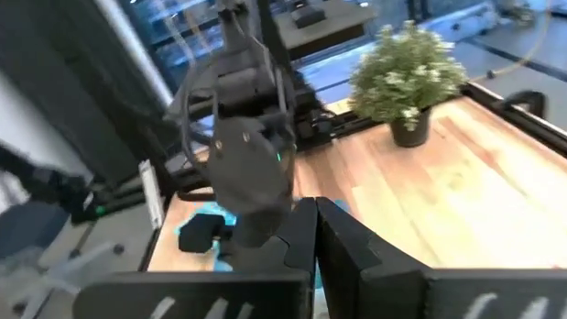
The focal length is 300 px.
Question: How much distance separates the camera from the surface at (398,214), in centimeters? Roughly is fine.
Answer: Roughly 46 cm

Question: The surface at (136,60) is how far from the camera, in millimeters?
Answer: Roughly 3029 mm

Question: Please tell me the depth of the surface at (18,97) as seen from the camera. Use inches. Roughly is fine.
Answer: Roughly 94 in

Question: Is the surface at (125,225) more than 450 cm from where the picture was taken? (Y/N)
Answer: N

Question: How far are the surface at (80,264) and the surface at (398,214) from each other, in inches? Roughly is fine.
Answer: Roughly 82 in

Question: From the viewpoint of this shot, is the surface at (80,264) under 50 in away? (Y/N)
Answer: N

